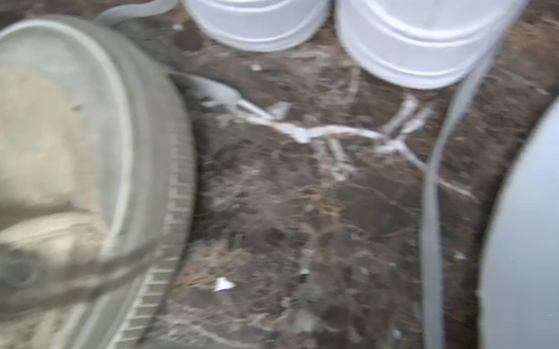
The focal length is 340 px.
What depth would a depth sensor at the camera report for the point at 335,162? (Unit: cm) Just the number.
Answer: 16.7
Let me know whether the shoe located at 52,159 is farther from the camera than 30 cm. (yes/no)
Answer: No.
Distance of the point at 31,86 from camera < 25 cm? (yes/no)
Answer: Yes.
